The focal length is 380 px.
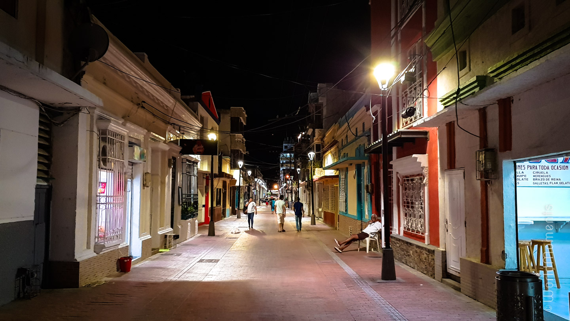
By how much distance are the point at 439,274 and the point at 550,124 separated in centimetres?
466

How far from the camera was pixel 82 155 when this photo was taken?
26.6ft

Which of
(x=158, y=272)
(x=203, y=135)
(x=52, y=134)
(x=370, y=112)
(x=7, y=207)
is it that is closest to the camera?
(x=7, y=207)

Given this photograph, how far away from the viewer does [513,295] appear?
4844mm

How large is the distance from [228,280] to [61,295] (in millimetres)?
3377

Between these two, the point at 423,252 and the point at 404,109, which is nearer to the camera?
the point at 423,252

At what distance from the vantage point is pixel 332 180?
2536cm

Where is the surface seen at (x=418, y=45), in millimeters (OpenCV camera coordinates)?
(3799, -3259, 10805)

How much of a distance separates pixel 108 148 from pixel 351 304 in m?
6.54

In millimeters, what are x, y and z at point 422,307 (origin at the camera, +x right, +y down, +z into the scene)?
(2467, 2629, 6793)

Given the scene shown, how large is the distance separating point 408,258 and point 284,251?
4.56m

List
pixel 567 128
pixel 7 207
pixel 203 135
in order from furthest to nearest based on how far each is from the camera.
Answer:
pixel 203 135
pixel 7 207
pixel 567 128

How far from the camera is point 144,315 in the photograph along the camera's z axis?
20.4ft

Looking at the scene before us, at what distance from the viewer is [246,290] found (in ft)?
26.1

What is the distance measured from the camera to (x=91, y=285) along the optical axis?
814 centimetres

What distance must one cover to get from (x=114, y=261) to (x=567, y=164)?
9.90 m

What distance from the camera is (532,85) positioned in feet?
19.3

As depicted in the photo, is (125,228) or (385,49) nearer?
(125,228)

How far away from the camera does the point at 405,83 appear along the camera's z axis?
11844 mm

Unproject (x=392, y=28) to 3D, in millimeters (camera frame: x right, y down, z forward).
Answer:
(3626, -4471, 12867)

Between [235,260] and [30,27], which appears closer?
[30,27]

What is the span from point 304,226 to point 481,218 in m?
18.3

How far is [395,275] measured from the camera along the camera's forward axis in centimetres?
924
